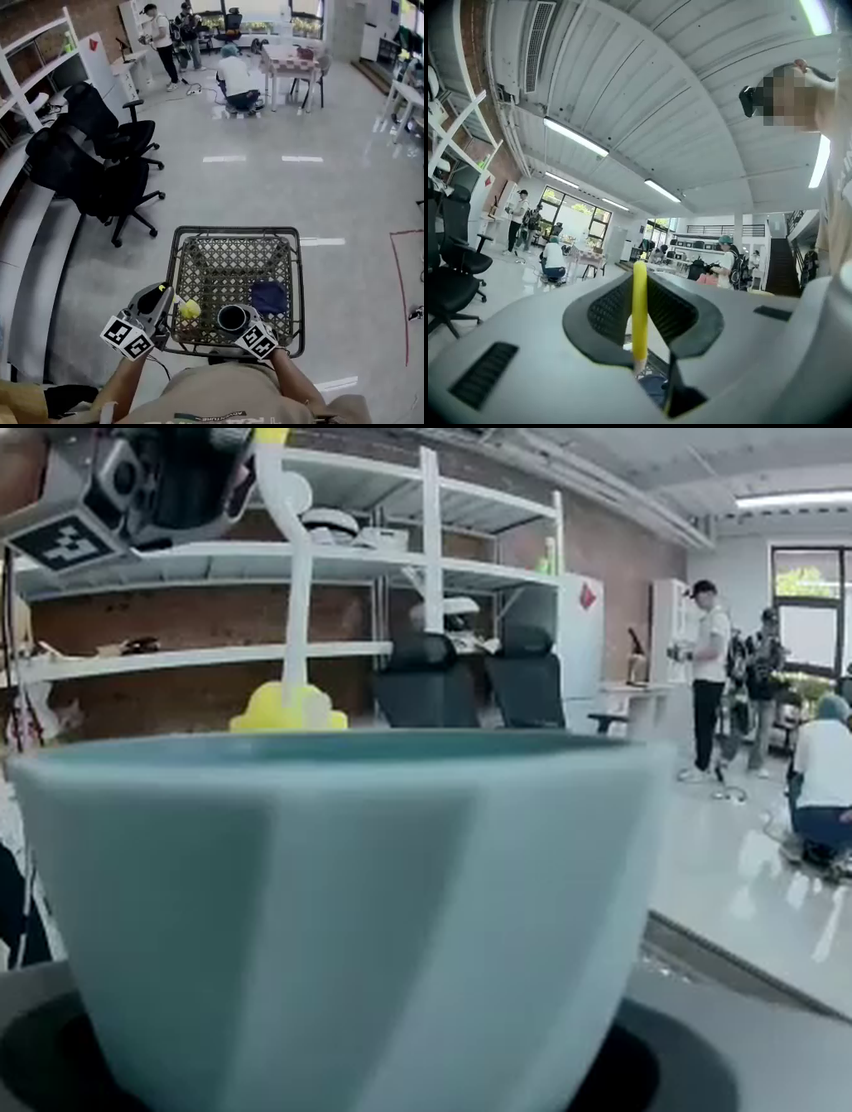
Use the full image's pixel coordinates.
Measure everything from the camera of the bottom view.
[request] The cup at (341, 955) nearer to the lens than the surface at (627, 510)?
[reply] Yep
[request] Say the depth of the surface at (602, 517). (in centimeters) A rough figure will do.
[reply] Around 331 cm.
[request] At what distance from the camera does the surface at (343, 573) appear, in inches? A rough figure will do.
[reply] About 73 in.
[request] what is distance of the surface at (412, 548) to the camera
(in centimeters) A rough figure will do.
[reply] Roughly 227 cm.
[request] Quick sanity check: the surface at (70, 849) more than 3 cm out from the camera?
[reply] Yep
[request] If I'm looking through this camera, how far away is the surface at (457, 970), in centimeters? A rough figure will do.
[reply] Around 7 cm.
